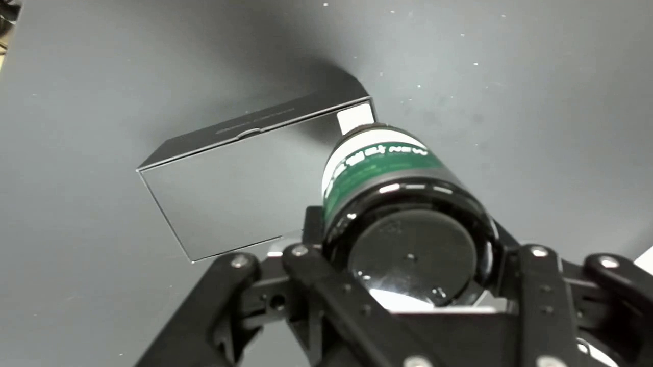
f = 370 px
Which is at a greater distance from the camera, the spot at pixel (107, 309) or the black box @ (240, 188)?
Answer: The spot at pixel (107, 309)
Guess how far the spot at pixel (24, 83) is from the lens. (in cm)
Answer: 34.6 centimeters
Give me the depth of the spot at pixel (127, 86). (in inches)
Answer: 13.9 inches
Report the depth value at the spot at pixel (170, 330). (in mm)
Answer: 86 millimeters
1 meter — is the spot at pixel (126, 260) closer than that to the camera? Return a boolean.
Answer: True
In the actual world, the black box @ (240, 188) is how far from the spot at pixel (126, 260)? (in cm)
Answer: 21.6 centimeters
